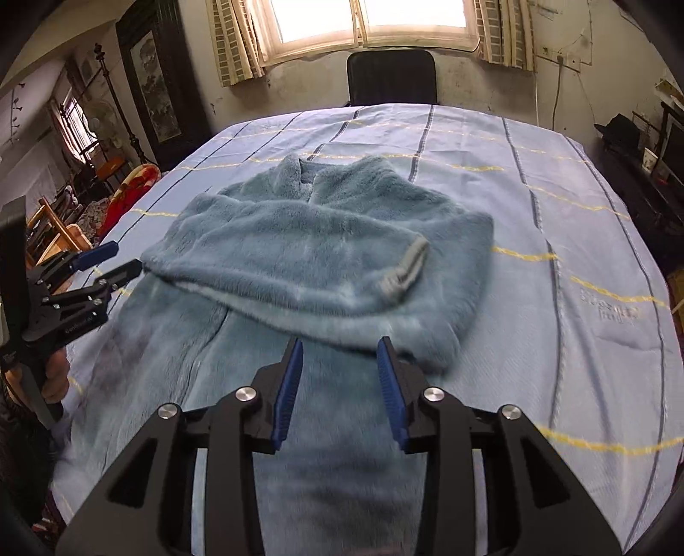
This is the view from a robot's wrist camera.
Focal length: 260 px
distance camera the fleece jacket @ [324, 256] Its depth is about 0.203 metres.
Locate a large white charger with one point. The camera can't see the large white charger from here.
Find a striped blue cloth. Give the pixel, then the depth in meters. [555, 213], 0.228 metres
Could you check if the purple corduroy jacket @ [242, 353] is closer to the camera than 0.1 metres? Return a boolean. I don't see a purple corduroy jacket.
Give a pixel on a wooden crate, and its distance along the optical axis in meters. I can't spot any wooden crate.
